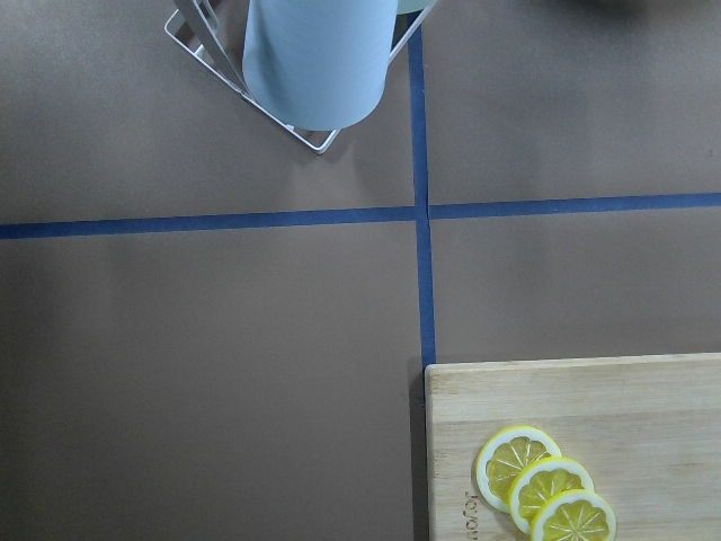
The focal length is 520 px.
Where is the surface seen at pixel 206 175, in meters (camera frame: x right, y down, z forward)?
(-0.106, -0.068, 0.360)

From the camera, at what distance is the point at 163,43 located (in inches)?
14.13

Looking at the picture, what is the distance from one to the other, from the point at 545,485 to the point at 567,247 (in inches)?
6.34

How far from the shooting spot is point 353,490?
365mm

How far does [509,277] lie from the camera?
366mm

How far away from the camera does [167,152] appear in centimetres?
36.0

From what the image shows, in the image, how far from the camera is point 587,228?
36.7 centimetres

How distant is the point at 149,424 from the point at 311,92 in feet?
0.828

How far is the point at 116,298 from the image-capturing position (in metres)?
0.360

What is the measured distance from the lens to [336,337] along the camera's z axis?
36.4 centimetres

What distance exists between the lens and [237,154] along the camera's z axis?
36.1 centimetres

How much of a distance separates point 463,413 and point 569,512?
94 mm

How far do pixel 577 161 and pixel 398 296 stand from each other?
0.514 feet

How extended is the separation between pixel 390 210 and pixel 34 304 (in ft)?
0.830

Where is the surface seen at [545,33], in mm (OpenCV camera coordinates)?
(129, -167, 364)

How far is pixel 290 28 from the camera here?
0.220m

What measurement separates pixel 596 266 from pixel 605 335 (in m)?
0.049

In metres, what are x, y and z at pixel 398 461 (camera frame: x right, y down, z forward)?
(0.026, 0.131, 0.365)
